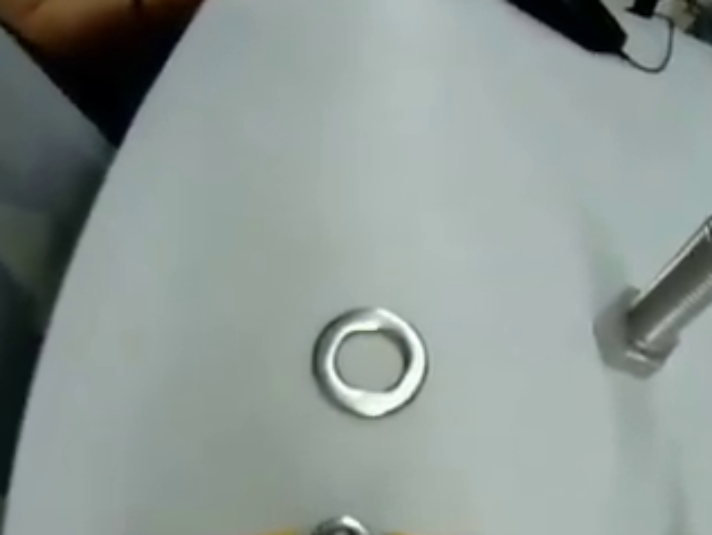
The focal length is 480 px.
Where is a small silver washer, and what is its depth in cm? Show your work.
Position in the image: (362, 401)
Edge pixels: (315, 363), (425, 363)
Apparent size = 425 - 315 = 110 px
Physical size ≈ 3.5 cm
Depth = focal length * physical size / apparent size = 480 * 3.5 / 110 = 15.3 cm
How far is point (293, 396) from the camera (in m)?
0.146
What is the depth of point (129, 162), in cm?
19.7
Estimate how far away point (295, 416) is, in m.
0.142
